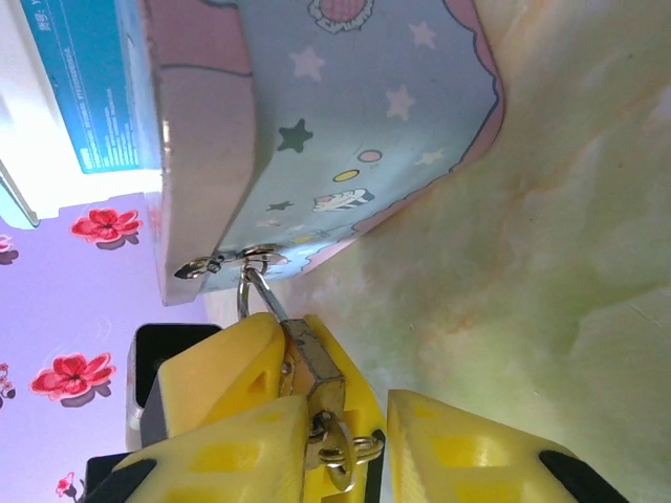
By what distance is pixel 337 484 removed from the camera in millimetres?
103

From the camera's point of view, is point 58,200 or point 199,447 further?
point 58,200

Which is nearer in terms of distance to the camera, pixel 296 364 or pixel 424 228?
pixel 296 364

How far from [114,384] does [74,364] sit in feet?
0.240

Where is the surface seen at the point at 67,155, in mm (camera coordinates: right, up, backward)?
(-211, 75, -315)

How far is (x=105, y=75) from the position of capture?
0.875 ft

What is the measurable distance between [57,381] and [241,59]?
79.1 centimetres

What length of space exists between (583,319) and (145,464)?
8.6cm

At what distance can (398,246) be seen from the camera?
0.142 metres

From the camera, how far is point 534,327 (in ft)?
0.313

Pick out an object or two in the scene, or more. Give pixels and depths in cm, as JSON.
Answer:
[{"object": "padlock", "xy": [309, 367], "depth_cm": 9.7}]

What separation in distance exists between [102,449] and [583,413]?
0.772 meters

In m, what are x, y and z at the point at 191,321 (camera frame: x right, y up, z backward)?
(-0.279, -0.131, -0.773)

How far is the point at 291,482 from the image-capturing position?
0.075m

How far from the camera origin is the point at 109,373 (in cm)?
69.7

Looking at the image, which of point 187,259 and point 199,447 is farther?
point 187,259

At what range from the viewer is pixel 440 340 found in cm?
12.9

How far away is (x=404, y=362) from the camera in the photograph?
150 millimetres
